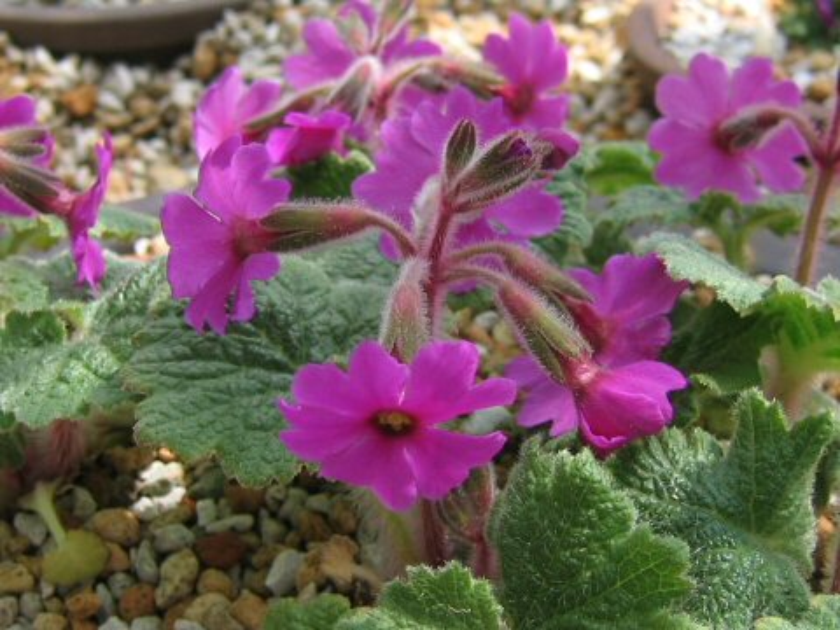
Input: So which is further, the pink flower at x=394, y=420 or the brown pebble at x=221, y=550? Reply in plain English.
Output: the brown pebble
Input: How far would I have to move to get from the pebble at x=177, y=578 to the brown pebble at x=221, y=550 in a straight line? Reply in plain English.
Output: ~0.7 cm
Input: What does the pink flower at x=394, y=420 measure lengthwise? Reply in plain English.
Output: That's around 2.4 cm.
